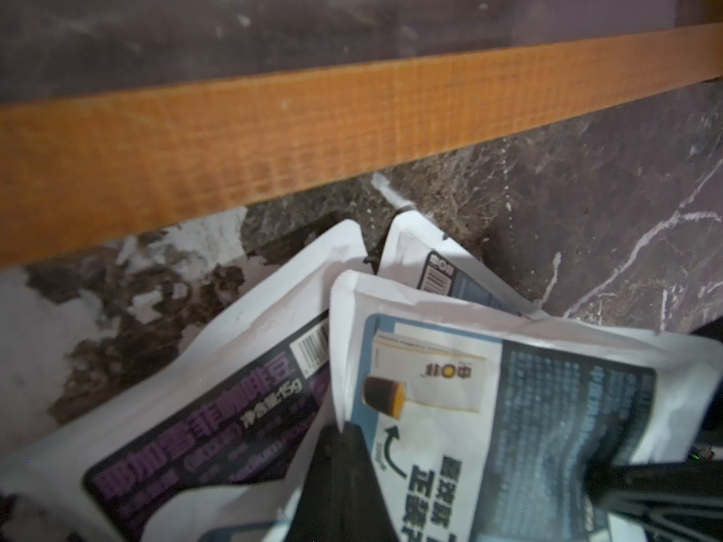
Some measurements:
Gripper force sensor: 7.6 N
[request] Which lies at the greater depth: the spot at pixel (127, 468) or the blue-grey pouch @ (504, 399)?
[reply] blue-grey pouch @ (504, 399)
[request] Please report the distance between the lens and the spot at pixel (409, 276). (Unit: inches)
[reply] 4.2
[request] Tell me the distance between the camera and the purple pouch @ (198, 422). (Unit: inches)
[reply] 2.9
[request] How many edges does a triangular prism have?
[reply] A triangular prism has nine edges.
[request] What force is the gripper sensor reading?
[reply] 7.6 N
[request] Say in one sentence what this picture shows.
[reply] Several white packets with printed purple and blue-grey labels lie on a dark marbled surface beside an orange-brown strip, with dark gripper fingers at the bottom of the view.
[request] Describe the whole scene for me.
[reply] A few white packets with Chinese text on their labels are piled on a dark, marbled surface with white veins. An orange-brown strip that looks like wood runs across the upper part of the view. Dark gripper fingers reach in from the bottom and the right, close to the packets.
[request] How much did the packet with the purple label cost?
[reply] I can't tell its price from the photo.
